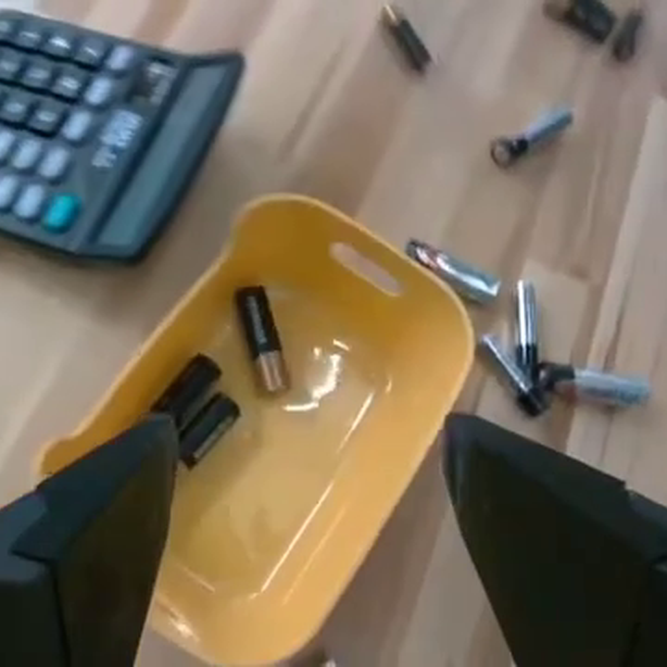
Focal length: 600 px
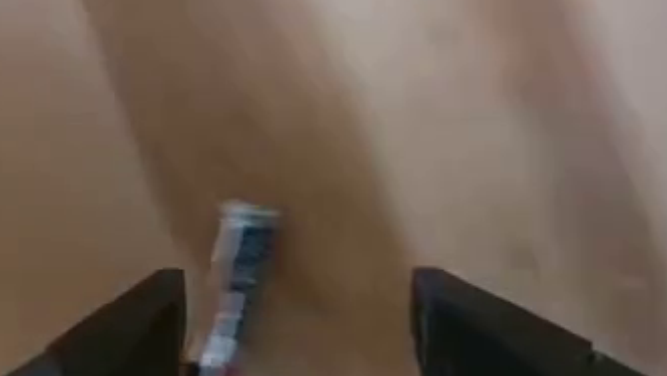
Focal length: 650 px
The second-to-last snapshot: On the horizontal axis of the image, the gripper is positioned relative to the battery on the left.
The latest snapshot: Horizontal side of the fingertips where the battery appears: left
